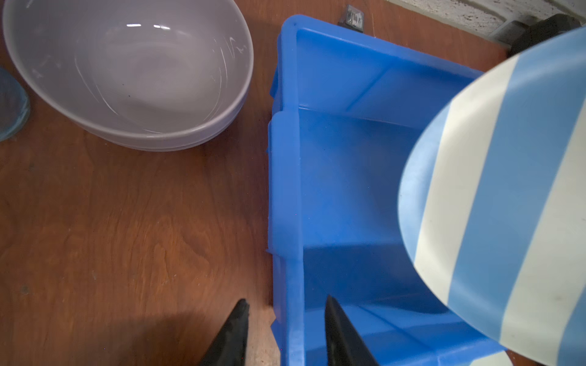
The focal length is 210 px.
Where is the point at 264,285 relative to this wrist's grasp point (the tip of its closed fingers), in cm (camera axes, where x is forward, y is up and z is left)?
(11.5, -3.9, 2.4)

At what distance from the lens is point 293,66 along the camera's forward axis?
161mm

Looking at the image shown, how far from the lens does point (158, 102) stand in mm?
206

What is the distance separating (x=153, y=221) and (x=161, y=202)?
18mm

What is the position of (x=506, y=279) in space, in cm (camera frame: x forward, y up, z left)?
(16.6, -6.7, -17.6)

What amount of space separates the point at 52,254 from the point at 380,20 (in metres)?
0.50

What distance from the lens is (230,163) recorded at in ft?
0.73

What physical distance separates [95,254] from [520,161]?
347 mm

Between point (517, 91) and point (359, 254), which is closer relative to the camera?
point (517, 91)

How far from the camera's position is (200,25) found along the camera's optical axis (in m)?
0.20

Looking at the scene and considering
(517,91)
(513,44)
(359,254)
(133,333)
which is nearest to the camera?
(517,91)

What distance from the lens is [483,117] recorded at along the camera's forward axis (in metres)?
0.16

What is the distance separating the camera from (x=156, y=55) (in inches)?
8.23

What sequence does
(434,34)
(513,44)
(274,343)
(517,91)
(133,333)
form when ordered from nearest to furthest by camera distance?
(517,91) → (133,333) → (274,343) → (434,34) → (513,44)

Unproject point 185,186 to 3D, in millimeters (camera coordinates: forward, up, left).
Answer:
(204, 3, 102)

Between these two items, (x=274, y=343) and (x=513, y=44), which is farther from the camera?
(x=513, y=44)

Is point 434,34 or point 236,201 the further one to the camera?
point 434,34

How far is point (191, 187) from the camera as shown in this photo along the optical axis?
20.6cm

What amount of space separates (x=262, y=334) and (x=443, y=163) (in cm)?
21.8

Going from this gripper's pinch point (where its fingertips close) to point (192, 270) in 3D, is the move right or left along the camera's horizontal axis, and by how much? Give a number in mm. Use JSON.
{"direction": "left", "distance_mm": 89}

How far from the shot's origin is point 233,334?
0.234 ft

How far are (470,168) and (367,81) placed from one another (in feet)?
0.41

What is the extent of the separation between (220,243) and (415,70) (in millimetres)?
255

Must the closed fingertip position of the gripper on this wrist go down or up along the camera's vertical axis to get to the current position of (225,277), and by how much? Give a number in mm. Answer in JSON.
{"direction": "down", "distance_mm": 29}

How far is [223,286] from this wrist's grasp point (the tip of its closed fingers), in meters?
0.13

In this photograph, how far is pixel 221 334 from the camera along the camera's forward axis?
72mm

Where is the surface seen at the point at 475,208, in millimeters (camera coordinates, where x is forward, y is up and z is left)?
(169, -14, -154)
